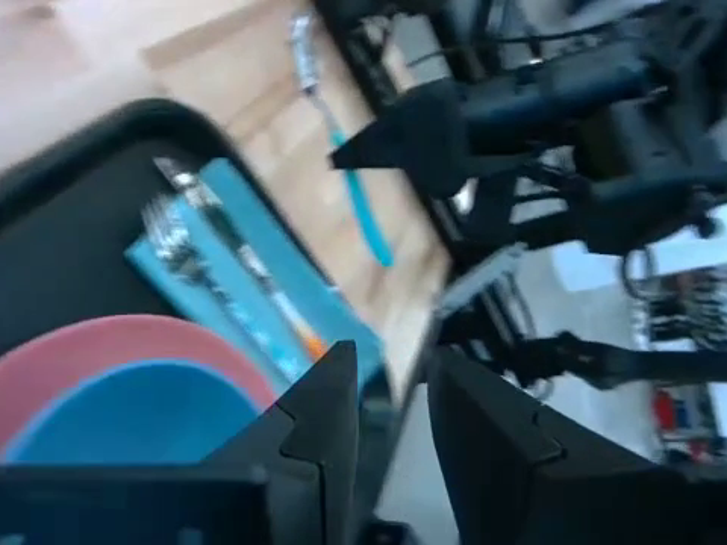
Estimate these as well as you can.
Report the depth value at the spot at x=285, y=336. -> About 40.4 centimetres from the camera.
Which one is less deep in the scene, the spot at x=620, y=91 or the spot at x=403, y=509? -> The spot at x=620, y=91 is nearer.
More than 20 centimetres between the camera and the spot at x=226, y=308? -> yes
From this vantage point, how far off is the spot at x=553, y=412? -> The camera is 7.3 centimetres from the spot at x=553, y=412.
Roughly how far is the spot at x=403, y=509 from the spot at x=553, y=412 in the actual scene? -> roughly 47.3 centimetres
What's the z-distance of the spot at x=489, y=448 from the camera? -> 7.5 centimetres or so.
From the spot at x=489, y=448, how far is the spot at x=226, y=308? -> It's about 31.1 centimetres.
